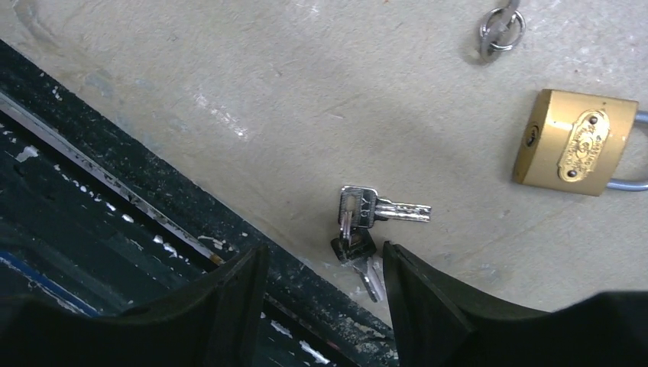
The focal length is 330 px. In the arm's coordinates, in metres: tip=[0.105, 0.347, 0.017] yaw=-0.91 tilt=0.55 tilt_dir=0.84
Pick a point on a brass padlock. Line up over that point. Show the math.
Brass padlock: at (579, 126)
Going straight down, the gripper lands at: (327, 240)
Error right in the image: about 0.094 m
Error up in the image: about 0.055 m
Image right, in the arm's axes = (cos(yaw), sin(yaw)) = (cos(-0.91), sin(-0.91)) = (0.614, -0.790)
Image up, in the arm's axes = (-sin(yaw), cos(yaw)) = (0.790, 0.614)
Move = error right * image right + error up * image up = 0.094 * (0.614, -0.790) + 0.055 * (0.790, 0.614) = (0.101, -0.040) m
Target = tip + move = (0.105, 0.347) + (0.101, -0.040) = (0.206, 0.307) m
Distance to move = sqrt(0.101^2 + (-0.040)^2) = 0.109 m
Lined up to begin with (within 0.02 m)? 0.109 >= 0.02, so no
